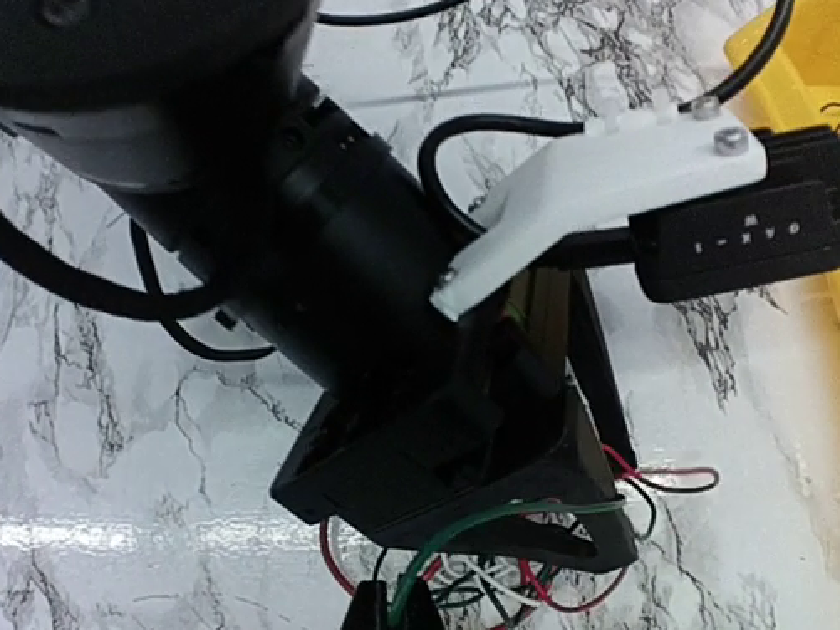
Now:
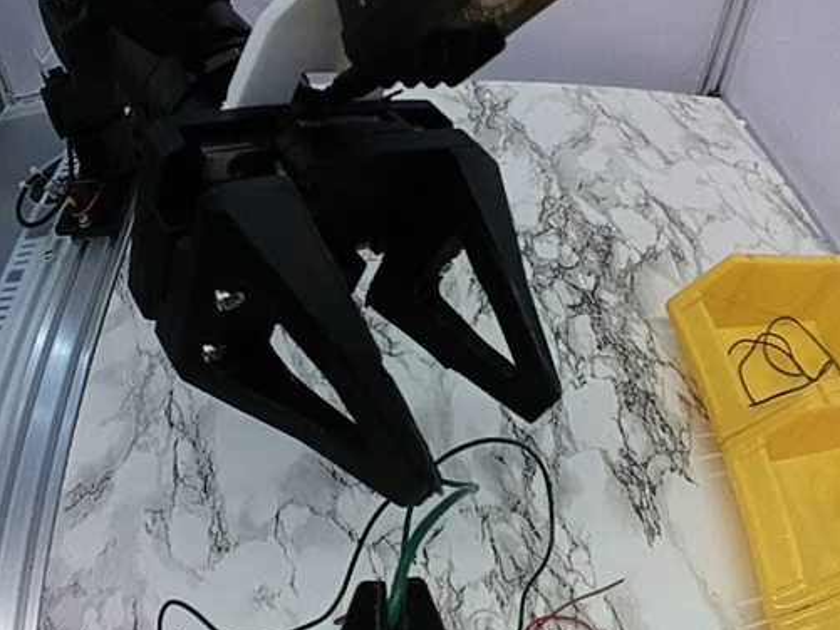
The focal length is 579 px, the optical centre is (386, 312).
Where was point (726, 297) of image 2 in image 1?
[809, 46]
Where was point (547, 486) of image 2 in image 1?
hidden
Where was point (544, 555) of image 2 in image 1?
hidden
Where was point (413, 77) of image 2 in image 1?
moved
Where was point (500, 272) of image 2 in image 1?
moved
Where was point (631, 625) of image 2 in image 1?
[691, 532]
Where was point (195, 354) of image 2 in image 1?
moved
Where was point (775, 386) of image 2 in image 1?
out of view
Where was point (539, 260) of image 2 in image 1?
out of view
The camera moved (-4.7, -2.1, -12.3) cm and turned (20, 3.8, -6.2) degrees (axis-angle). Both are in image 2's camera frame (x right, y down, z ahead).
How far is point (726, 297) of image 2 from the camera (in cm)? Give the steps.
Same point in image 1: (809, 46)
Lens distortion: too large to triangulate
Estimated depth ≈ 38.9 cm
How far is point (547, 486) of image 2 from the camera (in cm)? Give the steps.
Same point in image 1: hidden, so can't triangulate
Estimated depth ≈ 34.2 cm
